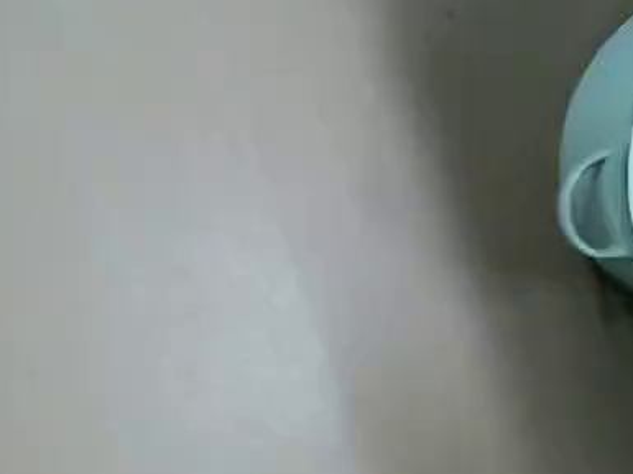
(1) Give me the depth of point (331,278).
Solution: Maybe 561 millimeters.
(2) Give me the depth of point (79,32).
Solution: Maybe 537 millimeters.
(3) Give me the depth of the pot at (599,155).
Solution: Maybe 421 millimeters.
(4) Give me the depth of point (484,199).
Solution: Maybe 547 millimeters.
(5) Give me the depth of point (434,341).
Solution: Maybe 566 millimeters.
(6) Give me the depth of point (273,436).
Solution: Maybe 585 millimeters.
